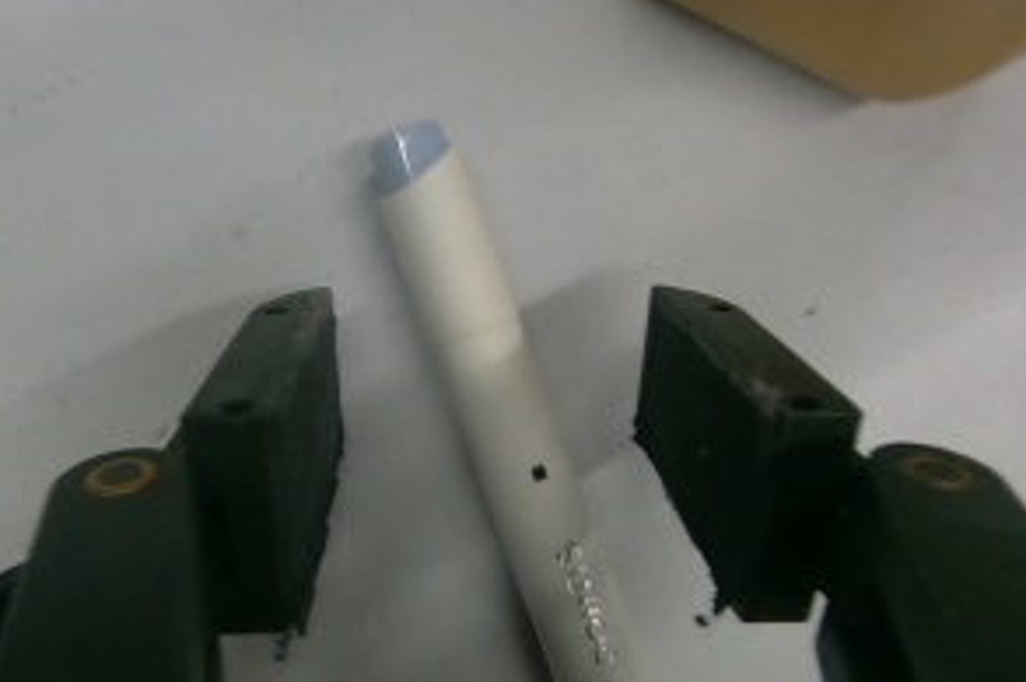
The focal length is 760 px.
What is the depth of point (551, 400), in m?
0.111
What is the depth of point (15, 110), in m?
0.100
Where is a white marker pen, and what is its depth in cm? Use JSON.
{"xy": [523, 487], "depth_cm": 10.1}
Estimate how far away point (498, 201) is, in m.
0.110
